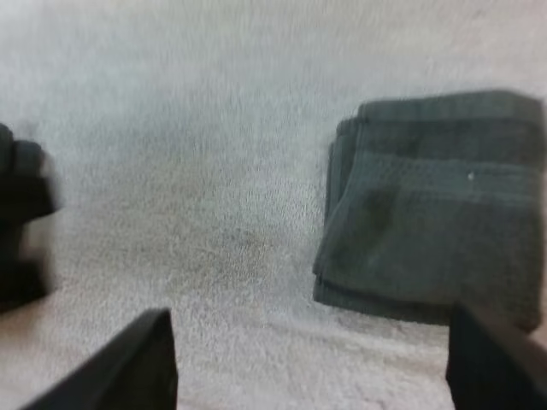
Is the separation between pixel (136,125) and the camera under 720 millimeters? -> Yes
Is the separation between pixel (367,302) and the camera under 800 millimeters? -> Yes
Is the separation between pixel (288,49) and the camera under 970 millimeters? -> Yes
